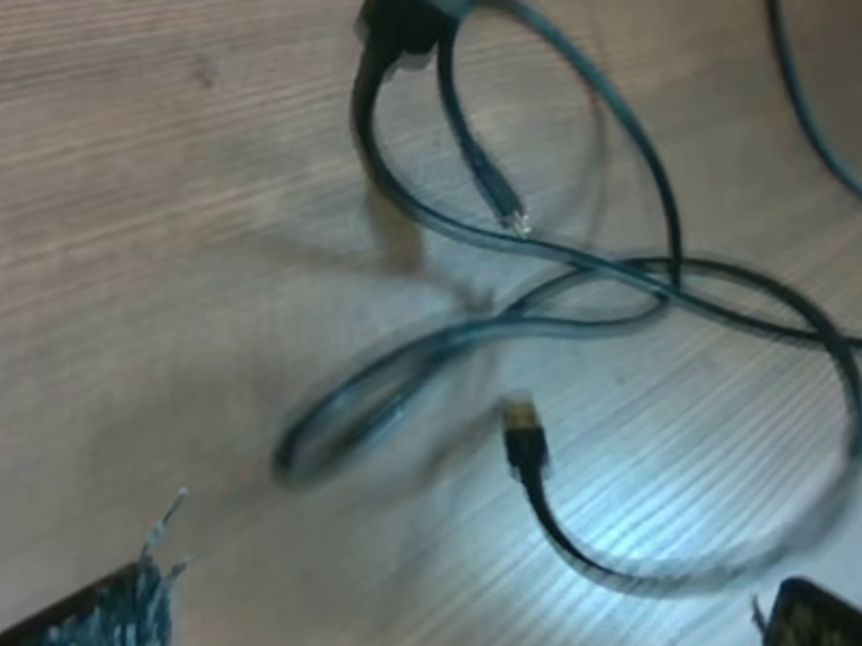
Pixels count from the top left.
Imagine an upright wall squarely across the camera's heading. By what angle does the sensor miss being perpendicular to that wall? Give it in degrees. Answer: 31 degrees
